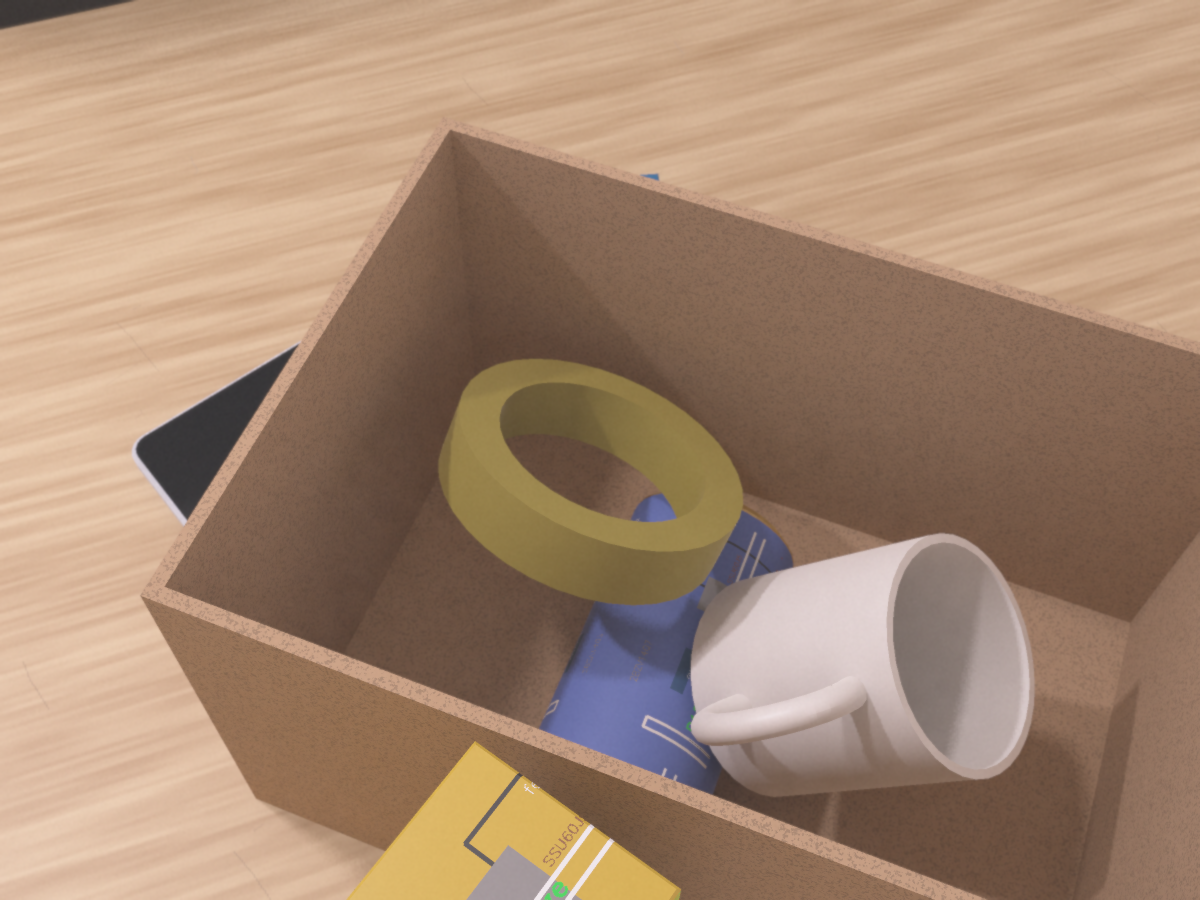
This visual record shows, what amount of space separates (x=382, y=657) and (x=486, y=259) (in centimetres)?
16.3

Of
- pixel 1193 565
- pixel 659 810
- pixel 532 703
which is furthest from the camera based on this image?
pixel 532 703

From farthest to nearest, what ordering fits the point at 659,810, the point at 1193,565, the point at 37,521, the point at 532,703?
the point at 37,521 → the point at 532,703 → the point at 1193,565 → the point at 659,810

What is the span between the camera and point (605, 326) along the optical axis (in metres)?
0.551

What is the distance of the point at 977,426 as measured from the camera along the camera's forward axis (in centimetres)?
51.5

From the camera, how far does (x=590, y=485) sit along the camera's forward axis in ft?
2.005

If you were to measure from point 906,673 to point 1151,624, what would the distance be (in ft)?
0.343

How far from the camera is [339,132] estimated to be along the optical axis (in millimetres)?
725

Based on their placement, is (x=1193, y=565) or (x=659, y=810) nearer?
(x=659, y=810)

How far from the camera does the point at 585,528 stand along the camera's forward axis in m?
0.451

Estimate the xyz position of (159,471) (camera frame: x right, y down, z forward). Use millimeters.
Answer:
(-187, 9, 605)

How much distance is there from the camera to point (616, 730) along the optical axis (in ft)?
1.582

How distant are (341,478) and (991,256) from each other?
35.2cm

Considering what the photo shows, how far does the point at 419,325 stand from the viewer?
1.730ft

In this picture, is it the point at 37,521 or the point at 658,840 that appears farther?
the point at 37,521

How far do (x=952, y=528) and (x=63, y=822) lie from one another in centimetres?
36.1

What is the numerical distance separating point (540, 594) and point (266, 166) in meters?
0.278

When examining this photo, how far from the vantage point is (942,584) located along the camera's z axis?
491 millimetres

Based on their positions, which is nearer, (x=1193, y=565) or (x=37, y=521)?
(x=1193, y=565)

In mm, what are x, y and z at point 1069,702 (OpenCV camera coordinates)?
(185, 99, 561)

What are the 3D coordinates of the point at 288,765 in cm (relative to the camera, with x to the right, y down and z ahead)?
(-10.5, 10.7, 48.1)

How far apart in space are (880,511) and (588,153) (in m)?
0.253

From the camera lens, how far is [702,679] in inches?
19.10
